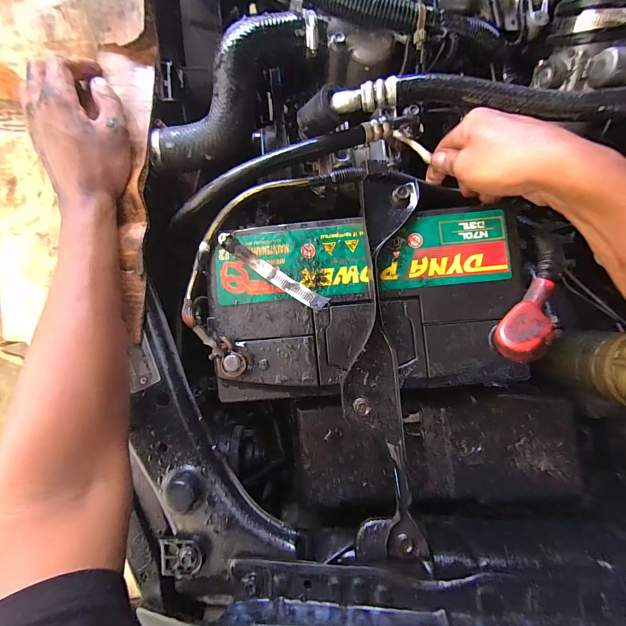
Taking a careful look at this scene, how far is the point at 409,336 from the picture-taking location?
29.9cm

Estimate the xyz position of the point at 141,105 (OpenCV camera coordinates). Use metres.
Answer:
(-0.187, -0.227, 0.350)

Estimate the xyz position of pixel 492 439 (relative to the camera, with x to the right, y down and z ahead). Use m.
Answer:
(0.190, 0.134, 0.338)

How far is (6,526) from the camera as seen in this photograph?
0.19 meters

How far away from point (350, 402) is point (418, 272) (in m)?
0.14

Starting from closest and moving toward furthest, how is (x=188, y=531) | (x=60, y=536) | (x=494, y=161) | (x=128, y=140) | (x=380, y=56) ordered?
(x=60, y=536)
(x=494, y=161)
(x=188, y=531)
(x=128, y=140)
(x=380, y=56)

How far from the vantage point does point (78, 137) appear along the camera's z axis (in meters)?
0.30

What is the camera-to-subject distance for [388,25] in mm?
373

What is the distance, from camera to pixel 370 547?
293 mm

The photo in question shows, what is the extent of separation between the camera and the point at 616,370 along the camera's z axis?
291mm

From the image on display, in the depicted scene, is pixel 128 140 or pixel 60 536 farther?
pixel 128 140

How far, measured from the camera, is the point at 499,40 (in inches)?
15.65

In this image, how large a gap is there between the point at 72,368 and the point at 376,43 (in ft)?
1.50

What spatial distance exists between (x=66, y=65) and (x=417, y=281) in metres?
0.41

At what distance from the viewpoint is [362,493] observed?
34.9 cm

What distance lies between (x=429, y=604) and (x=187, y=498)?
0.22m

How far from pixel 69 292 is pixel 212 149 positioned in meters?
0.21

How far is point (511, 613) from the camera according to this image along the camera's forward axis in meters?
0.24

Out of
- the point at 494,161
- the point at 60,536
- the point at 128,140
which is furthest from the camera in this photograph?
the point at 128,140

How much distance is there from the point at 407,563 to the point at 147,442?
268 millimetres

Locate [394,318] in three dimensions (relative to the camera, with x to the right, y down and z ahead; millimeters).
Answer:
(77, 5, 300)

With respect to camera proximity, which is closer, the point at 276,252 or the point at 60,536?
the point at 60,536
